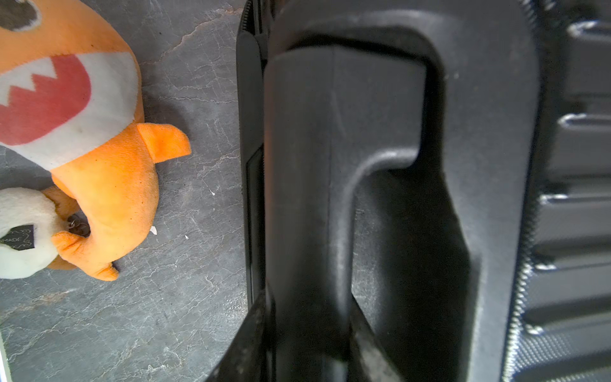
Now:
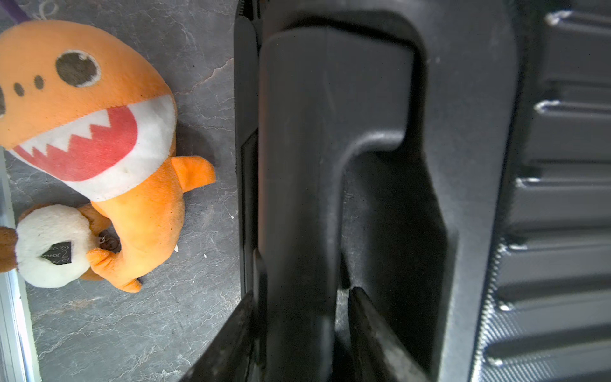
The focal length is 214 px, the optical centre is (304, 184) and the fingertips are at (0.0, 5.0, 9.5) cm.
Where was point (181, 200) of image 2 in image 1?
[152, 171]
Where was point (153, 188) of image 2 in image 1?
[115, 153]
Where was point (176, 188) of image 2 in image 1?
[144, 157]
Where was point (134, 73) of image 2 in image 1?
[83, 22]
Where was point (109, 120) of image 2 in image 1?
[55, 70]
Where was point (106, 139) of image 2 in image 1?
[53, 92]
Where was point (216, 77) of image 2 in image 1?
[186, 44]
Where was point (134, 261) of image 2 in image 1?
[104, 240]
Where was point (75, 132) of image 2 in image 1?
[15, 83]
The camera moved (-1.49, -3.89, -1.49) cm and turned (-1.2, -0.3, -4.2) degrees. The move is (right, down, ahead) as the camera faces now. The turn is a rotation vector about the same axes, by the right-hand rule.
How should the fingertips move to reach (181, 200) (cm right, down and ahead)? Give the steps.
Match in image 1: (152, 171)
Lens distortion: small
Without the rotation = (152, 171) rotated by (1.2, 0.3, 4.2) degrees = (155, 156)
Shift in y = 156 − 200 = -44 px
Pixels from centre = 156 − 184 = -28 px
Depth = (focal length × move down − pixels from centre × move ahead) ÷ shift = (214 × (-3.89) − (-28) × (-1.49)) ÷ (-44) = (-832.46 − 41.72) ÷ (-44) = -874.18 ÷ (-44) = 19.9 cm
Right of the camera = (x − centre x) × depth ÷ focal length = (181 − 304) × 19.9 ÷ 214 = -11.4 cm
Down from the camera = (y − centre y) × depth ÷ focal length = (200 − 184) × 19.9 ÷ 214 = 1.5 cm
Offset = (right, down, depth) − fingertips = (-11.4, 1.5, 19.9) − (0.0, 5.0, 9.5) = (-11.4, -3.5, 10.4) cm
Is that point where the fingertips would close? no
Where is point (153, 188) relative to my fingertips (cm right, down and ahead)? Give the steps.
Match in image 1: (115, 153)
Lens distortion: small
Without the rotation = (115, 153) rotated by (1.2, 0.3, 4.2) degrees = (119, 135)
Shift in y = 135 − 188 = -53 px
Pixels from centre = 135 − 184 = -49 px
Depth = (focal length × move down − pixels from centre × move ahead) ÷ shift = (214 × (-3.89) − (-49) × (-1.49)) ÷ (-53) = (-832.46 − 73.01) ÷ (-53) = -905.47 ÷ (-53) = 17.1 cm
Right of the camera = (x − centre x) × depth ÷ focal length = (153 − 304) × 17.1 ÷ 214 = -12.1 cm
Down from the camera = (y − centre y) × depth ÷ focal length = (188 − 184) × 17.1 ÷ 214 = 0.3 cm
Offset = (right, down, depth) − fingertips = (-12.1, 0.3, 17.1) − (0.0, 5.0, 9.5) = (-12.1, -4.7, 7.6) cm
Is that point where the fingertips would close? no
